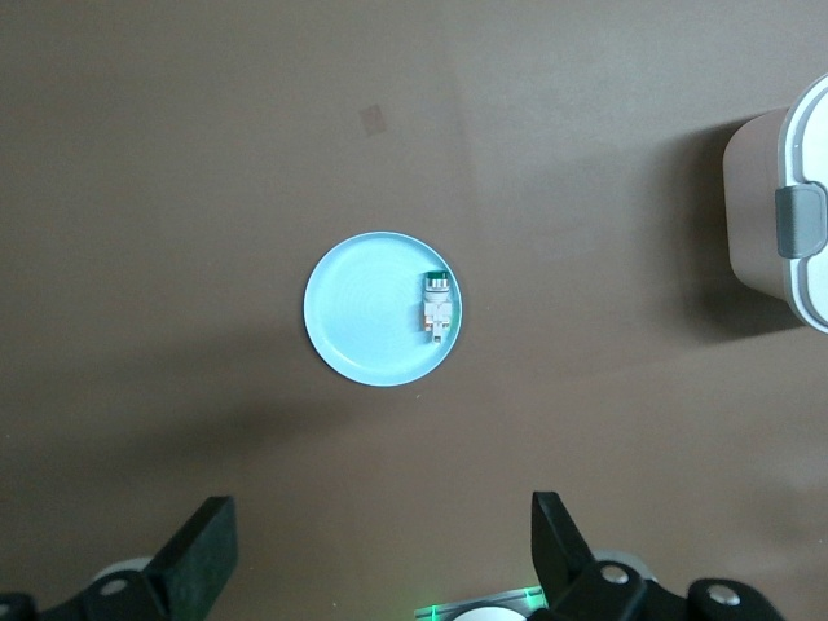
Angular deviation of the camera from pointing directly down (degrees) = 12
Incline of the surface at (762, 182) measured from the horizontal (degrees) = 77
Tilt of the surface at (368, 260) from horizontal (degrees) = 2
